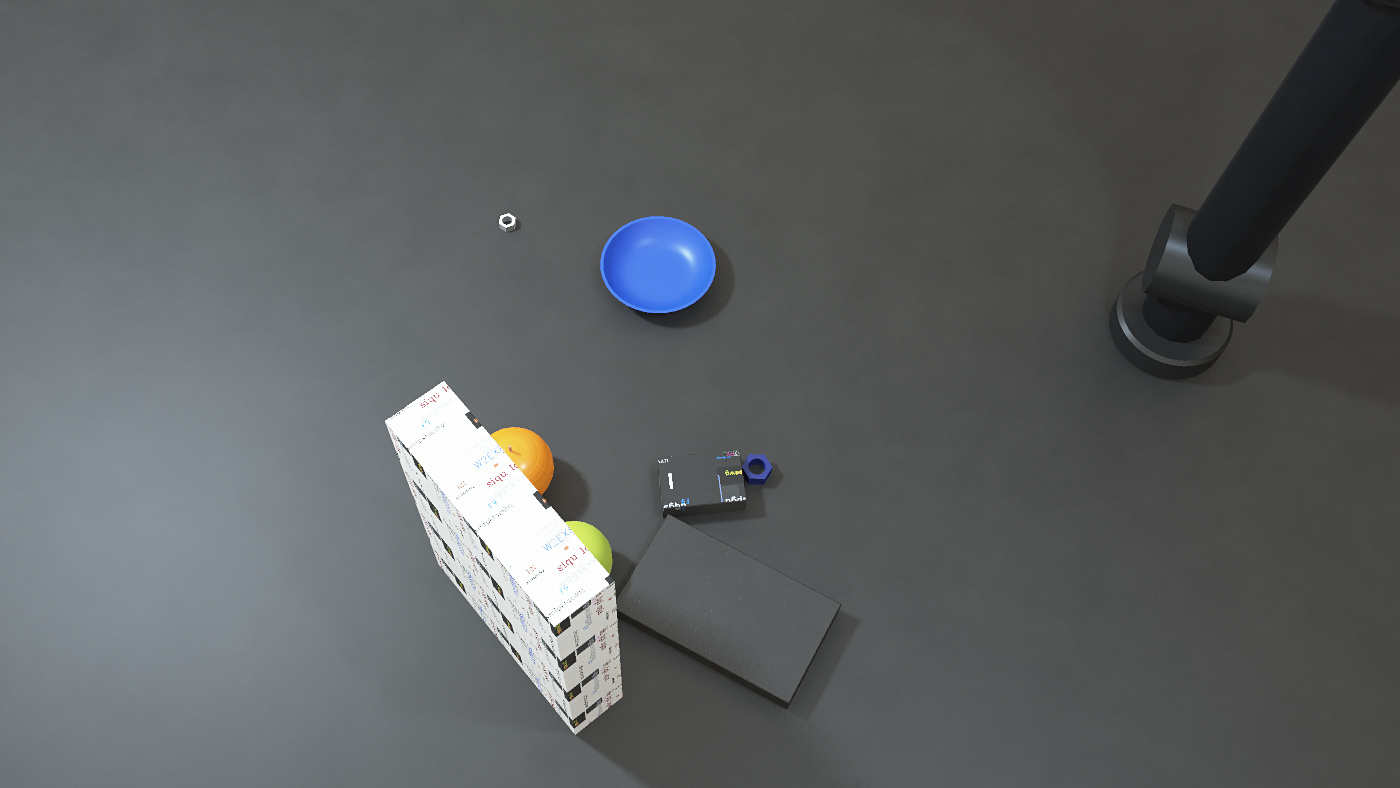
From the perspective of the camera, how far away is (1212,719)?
4.081ft

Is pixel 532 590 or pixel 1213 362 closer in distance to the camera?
pixel 532 590

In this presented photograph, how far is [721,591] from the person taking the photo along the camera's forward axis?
126.4cm

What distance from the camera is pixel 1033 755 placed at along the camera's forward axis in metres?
1.224

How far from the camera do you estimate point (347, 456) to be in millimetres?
1339

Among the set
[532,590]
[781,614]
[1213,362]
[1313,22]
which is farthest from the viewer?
[1313,22]

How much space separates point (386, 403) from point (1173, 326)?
0.774 meters

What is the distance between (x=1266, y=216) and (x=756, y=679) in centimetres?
58.6

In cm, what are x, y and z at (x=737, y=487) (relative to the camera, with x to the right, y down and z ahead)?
(3.5, 8.8, 131.0)

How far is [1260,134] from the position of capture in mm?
1110

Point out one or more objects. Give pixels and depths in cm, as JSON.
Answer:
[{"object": "box", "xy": [727, 610], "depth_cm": 125.6}, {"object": "bowl", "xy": [658, 264], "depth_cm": 144.8}]

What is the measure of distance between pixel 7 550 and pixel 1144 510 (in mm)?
1065

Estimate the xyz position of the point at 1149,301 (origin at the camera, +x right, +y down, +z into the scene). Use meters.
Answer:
(0.445, -0.092, 1.382)

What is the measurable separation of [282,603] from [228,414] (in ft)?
0.680

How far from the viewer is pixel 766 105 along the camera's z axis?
155.6 centimetres

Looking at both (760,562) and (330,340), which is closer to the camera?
(760,562)

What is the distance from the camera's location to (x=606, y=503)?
1324 millimetres

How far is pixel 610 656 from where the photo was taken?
3.652 ft
